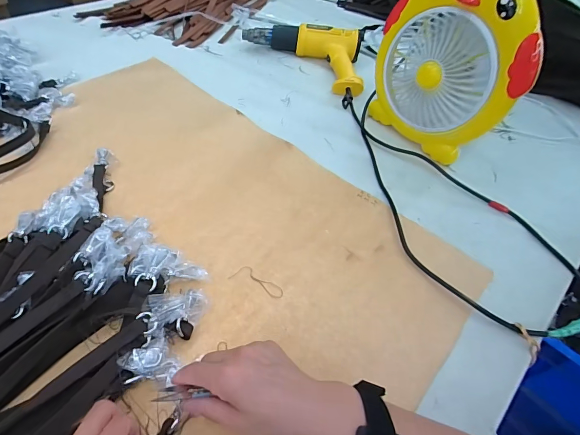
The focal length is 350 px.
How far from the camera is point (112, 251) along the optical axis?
0.406 m

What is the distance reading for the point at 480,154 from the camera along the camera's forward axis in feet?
2.219

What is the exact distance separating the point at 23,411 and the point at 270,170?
42.6 cm

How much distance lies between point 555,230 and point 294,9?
0.879 meters

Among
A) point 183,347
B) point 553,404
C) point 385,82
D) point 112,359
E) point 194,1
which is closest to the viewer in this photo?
point 112,359

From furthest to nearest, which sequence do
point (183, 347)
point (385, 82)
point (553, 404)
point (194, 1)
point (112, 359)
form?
point (194, 1) → point (553, 404) → point (385, 82) → point (183, 347) → point (112, 359)

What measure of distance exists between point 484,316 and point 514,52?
1.135 ft

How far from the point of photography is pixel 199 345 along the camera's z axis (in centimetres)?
37.9

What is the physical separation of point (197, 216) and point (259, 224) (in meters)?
0.091

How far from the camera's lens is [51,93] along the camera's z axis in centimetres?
60.5

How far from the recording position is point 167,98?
2.161ft

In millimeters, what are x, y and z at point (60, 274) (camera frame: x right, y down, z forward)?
(-257, 64, 366)

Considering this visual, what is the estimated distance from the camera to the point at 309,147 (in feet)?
2.062

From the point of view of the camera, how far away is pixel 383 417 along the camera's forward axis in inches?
11.12

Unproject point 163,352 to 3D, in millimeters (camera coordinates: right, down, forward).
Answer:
(-128, 136, 340)

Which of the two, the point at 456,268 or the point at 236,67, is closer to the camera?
the point at 456,268

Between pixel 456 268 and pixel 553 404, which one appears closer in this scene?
pixel 456 268

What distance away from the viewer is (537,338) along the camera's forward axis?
432mm

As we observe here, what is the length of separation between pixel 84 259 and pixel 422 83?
55.9 cm

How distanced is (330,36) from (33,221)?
702 millimetres

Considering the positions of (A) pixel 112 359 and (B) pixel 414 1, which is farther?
(B) pixel 414 1

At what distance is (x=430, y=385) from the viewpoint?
1.253ft

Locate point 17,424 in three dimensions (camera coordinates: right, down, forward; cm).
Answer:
(-23.9, 18.1, 28.5)
